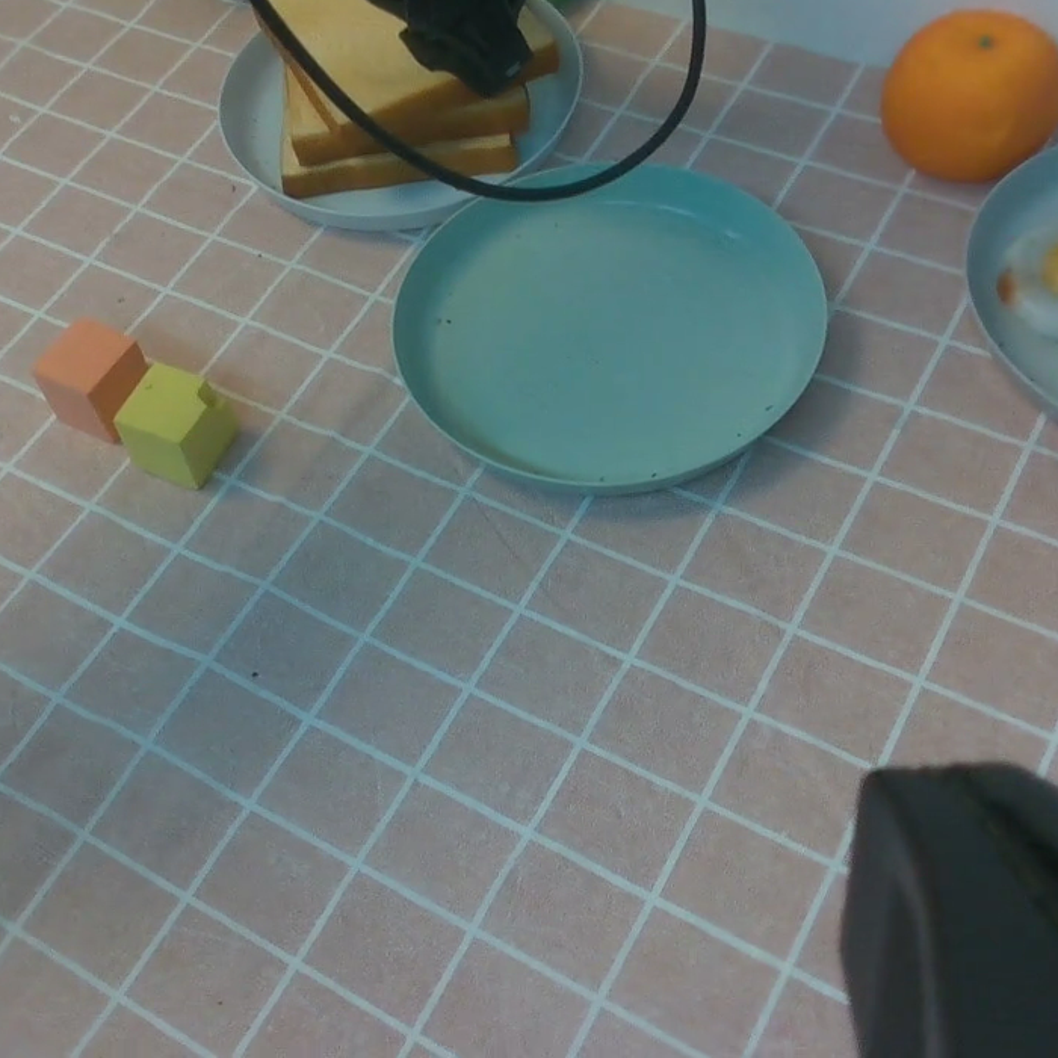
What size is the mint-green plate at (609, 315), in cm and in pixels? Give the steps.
True size ≈ 18.9 cm
Opposite edges: (404, 381), (823, 289)
Size in the image = √((823 - 404)² + (381 - 289)²) = 429 px
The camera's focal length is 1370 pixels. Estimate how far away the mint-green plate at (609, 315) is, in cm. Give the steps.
Distance from the camera = focal length × true size / size in the image = 1370 × 18.9 / 429 = 60.4 cm
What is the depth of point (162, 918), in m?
0.498
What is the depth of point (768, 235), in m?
0.634
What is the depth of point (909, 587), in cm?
53.5
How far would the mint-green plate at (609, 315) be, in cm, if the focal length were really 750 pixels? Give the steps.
Distance from the camera = focal length × true size / size in the image = 750 × 18.9 / 429 = 33.0 cm
